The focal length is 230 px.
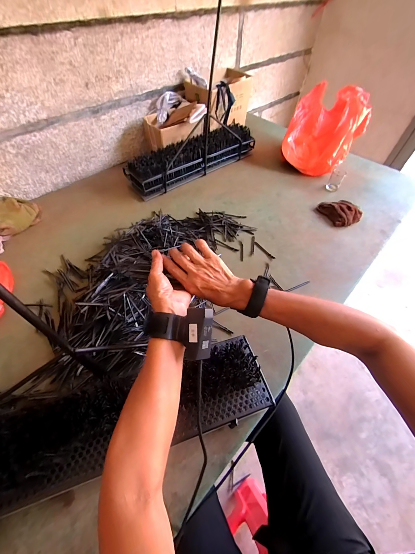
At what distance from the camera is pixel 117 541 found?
7.92 inches

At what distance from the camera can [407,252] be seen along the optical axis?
1.147 meters

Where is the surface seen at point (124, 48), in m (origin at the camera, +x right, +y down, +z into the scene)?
(-0.290, -0.792, 0.809)

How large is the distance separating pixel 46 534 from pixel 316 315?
556 mm

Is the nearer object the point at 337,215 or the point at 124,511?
the point at 124,511

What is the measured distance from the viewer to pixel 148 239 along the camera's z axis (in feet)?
2.223

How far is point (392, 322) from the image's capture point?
4.719 feet

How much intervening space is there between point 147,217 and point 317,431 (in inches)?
42.51

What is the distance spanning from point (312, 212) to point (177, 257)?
685 millimetres

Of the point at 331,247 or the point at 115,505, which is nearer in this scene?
the point at 115,505

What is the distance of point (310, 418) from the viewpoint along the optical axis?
38.35 inches

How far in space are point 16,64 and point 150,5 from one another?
46.5 centimetres

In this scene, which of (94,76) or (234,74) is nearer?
(94,76)

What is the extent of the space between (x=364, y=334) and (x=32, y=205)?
1016 millimetres

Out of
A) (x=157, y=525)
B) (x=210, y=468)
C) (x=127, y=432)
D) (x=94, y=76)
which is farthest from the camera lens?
(x=94, y=76)

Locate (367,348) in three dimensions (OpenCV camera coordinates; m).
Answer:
(0.222, 0.099, 0.323)

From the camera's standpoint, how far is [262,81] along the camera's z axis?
51.32 inches

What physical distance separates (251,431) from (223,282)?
32.4 cm

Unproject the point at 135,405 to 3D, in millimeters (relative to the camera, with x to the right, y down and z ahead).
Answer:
(-86, 153, 278)

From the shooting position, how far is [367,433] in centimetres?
99.0

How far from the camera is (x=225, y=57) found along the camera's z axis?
42.69 inches

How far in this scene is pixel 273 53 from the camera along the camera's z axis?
124.2 centimetres

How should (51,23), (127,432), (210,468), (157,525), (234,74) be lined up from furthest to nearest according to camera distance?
(234,74)
(51,23)
(210,468)
(127,432)
(157,525)
